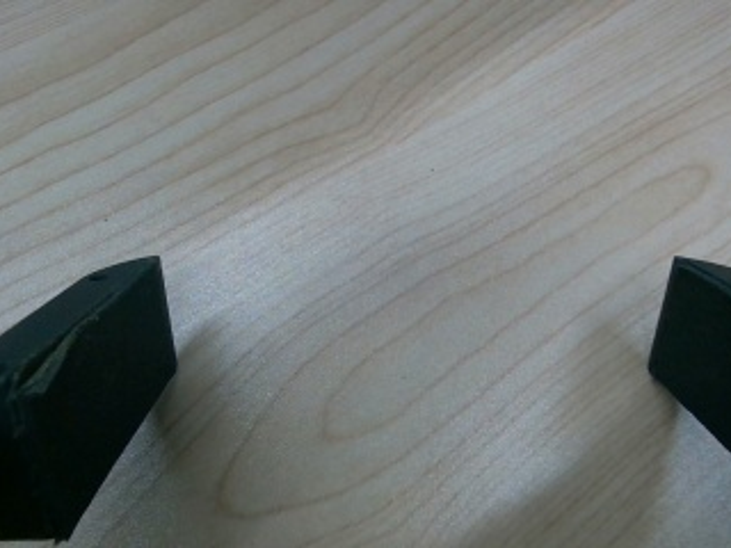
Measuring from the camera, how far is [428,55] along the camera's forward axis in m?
0.097

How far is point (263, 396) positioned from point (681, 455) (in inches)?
2.37

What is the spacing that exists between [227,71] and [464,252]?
0.057 metres

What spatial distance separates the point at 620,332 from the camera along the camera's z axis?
2.99 inches

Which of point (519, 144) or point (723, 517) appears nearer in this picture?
point (723, 517)

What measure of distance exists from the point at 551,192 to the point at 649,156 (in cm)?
2.1

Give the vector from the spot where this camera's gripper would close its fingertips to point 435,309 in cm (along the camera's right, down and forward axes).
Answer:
(0.0, 0.3, -3.4)

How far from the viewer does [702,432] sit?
0.070 meters

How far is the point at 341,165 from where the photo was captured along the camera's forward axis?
8.7cm

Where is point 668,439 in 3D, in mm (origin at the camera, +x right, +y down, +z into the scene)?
(43, 24, 70)

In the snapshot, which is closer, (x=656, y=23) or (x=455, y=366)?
(x=455, y=366)

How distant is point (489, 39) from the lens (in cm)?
9.9

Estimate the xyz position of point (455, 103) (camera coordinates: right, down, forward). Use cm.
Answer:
(1.7, -3.2, 9.2)

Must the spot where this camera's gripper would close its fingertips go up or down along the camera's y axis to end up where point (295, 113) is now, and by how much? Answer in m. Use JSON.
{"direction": "up", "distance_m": 0.032}

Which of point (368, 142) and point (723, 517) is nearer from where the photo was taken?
point (723, 517)

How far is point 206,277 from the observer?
0.079 meters

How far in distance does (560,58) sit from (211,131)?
69 mm

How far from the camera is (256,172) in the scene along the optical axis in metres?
0.086

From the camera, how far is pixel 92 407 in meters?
0.054

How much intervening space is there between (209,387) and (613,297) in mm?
64

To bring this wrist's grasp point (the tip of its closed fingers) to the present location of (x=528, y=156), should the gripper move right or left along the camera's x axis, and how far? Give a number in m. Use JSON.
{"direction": "right", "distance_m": 0.018}

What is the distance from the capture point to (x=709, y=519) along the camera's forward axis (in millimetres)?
66

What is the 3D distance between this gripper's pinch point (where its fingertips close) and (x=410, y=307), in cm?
3.5

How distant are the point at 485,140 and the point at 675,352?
47 millimetres

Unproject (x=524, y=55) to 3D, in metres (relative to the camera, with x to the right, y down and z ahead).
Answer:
(0.031, -0.043, 0.097)
